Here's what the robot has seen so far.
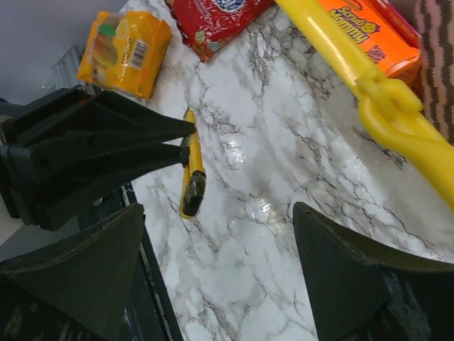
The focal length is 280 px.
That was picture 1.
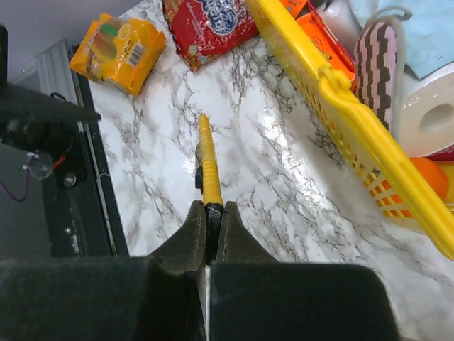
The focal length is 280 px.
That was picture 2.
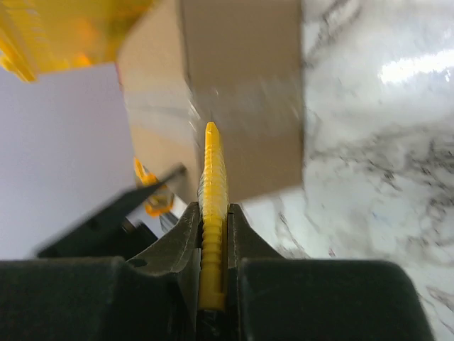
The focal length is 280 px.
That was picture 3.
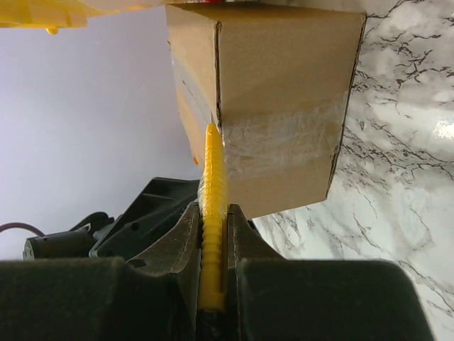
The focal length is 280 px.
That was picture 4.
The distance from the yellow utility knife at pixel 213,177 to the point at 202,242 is 34 millimeters.
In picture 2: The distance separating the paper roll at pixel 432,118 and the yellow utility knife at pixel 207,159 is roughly 274 millimeters.
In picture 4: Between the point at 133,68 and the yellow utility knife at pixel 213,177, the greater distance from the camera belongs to the point at 133,68.
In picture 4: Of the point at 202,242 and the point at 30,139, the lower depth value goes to the point at 202,242.
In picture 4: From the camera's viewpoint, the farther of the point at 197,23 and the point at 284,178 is the point at 284,178.
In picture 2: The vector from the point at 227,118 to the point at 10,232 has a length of 515 millimeters.
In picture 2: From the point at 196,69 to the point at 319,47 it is 279 millimeters.
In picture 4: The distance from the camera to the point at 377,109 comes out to 188 millimeters.
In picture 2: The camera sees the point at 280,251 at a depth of 407 millimeters.
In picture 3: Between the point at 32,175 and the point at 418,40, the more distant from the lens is the point at 32,175.
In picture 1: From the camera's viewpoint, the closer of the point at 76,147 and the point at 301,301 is the point at 76,147.
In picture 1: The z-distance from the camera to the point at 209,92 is 447 millimeters.
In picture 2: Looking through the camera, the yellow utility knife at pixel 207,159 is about 168 millimeters away.
